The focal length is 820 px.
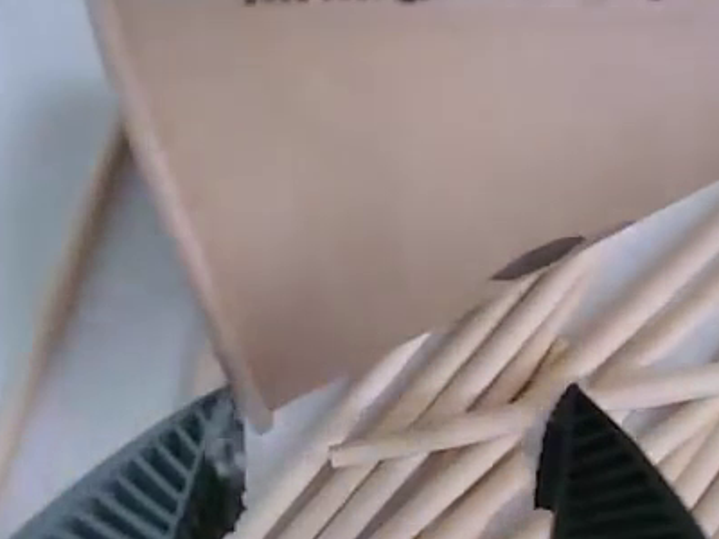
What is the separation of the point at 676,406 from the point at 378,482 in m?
0.059

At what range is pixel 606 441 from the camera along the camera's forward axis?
0.117m

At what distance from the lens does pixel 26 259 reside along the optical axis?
14.5 cm

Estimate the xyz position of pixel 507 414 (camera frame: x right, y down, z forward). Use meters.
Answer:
(0.028, 0.027, 0.157)

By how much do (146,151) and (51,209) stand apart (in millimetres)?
59

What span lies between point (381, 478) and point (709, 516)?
0.210ft

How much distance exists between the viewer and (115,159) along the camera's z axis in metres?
0.144

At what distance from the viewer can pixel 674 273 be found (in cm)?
15.7

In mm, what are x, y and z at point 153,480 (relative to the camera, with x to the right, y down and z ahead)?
(-27, 28, 106)

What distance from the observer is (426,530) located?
16.2 cm

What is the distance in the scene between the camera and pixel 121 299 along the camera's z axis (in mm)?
149

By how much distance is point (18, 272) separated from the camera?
14.5 centimetres

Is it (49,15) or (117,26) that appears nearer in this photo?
(117,26)

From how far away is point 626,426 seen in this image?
0.164 m

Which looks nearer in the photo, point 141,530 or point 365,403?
point 141,530

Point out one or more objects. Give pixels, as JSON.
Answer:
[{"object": "brown paper cup", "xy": [435, 106]}]
